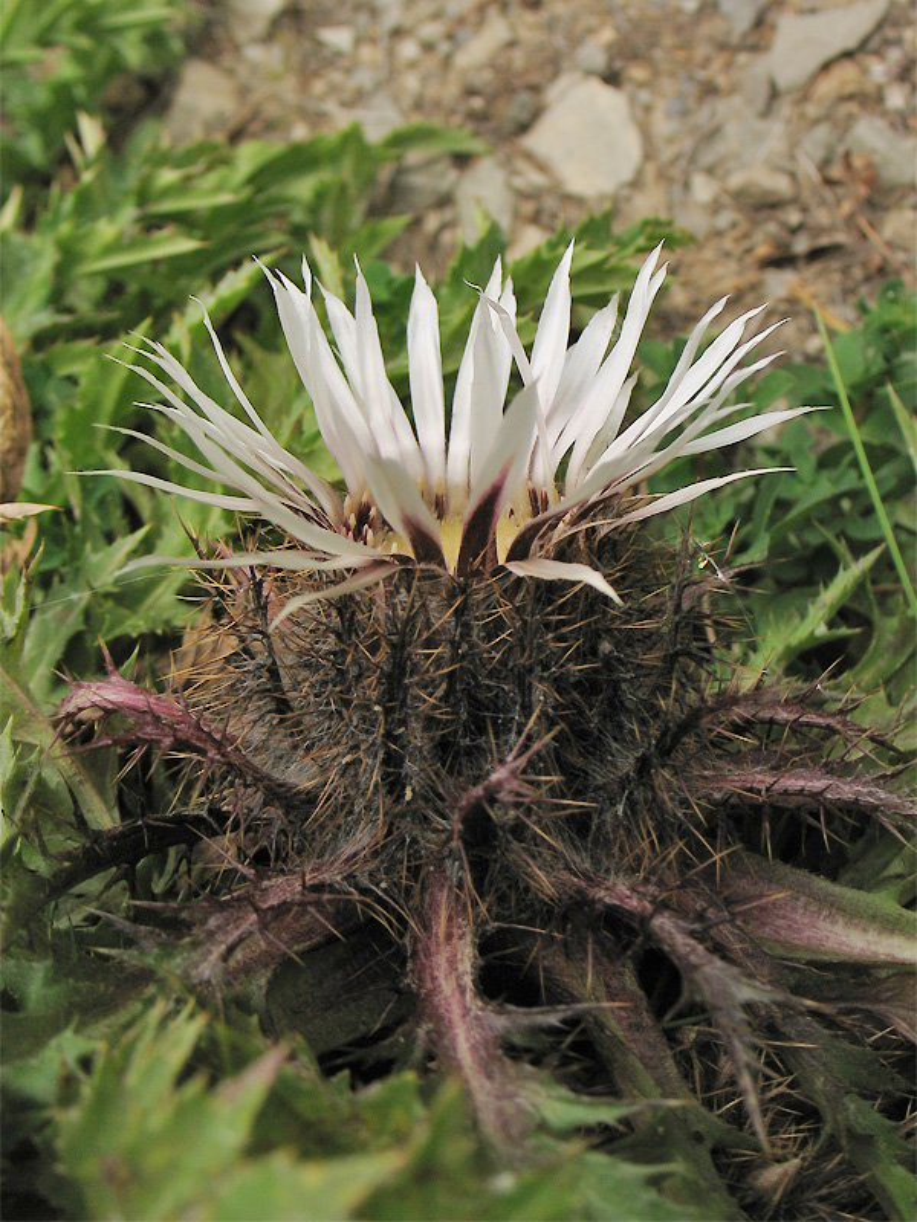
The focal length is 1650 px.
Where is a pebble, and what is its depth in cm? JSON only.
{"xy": [587, 139], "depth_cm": 28.7}
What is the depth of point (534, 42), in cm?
29.6
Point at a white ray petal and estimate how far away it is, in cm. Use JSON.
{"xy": [613, 368], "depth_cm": 18.6}
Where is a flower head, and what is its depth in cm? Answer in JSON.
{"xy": [469, 446], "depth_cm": 18.7}
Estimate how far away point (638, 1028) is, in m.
0.176
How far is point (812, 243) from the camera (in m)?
0.276
